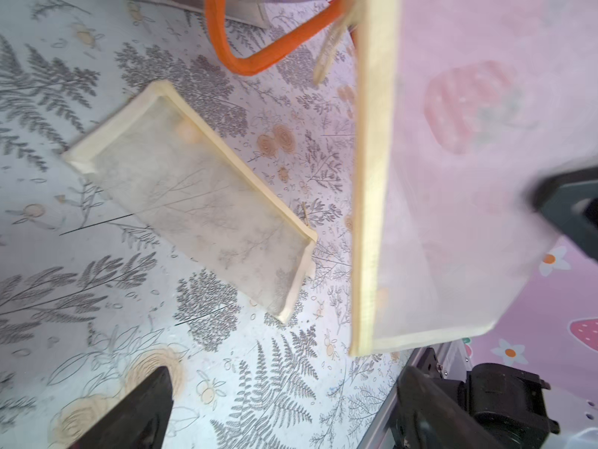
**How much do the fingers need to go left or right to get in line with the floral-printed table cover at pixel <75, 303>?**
Left 5.3 inches.

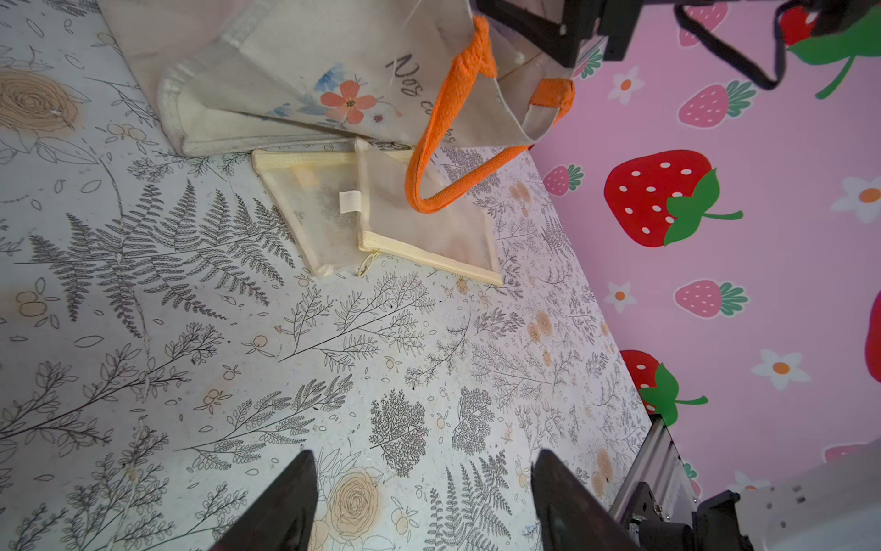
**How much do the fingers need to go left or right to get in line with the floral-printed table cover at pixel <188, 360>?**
Left 5.9 inches.

